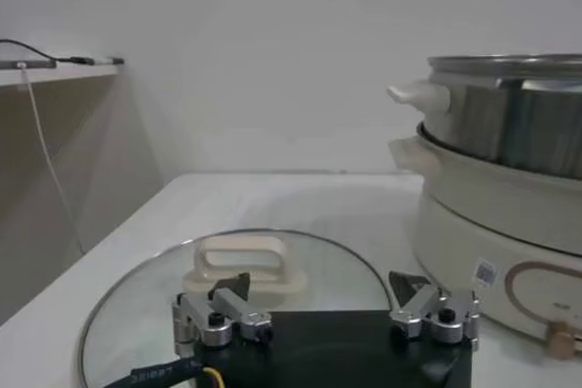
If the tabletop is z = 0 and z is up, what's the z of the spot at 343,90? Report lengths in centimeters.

15.8 cm

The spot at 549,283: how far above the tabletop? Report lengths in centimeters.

6.6 cm

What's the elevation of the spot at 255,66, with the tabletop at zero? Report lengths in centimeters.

20.1 cm

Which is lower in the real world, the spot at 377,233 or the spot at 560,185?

The spot at 377,233

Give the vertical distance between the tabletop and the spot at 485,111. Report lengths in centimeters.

18.5 cm

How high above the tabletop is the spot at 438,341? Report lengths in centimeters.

13.3 cm

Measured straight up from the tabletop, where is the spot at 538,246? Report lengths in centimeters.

9.1 cm

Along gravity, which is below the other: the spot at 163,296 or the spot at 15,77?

The spot at 163,296

